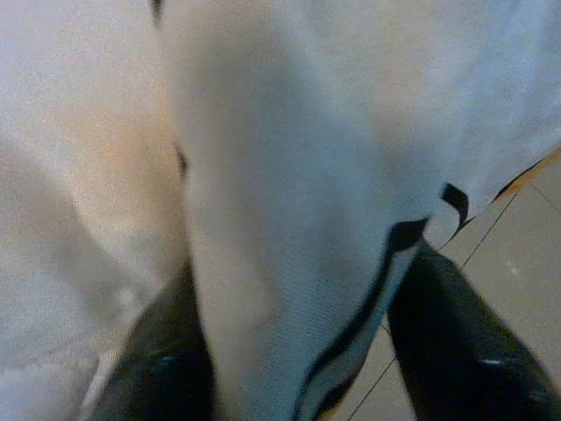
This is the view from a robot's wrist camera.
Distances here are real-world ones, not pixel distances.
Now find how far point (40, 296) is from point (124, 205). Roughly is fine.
1 inch
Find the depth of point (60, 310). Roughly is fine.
3 inches
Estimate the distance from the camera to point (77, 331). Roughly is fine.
3 inches
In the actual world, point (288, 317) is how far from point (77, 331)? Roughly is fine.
2 inches
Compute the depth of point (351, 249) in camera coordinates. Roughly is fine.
2 inches
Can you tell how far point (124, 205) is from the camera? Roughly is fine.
3 inches
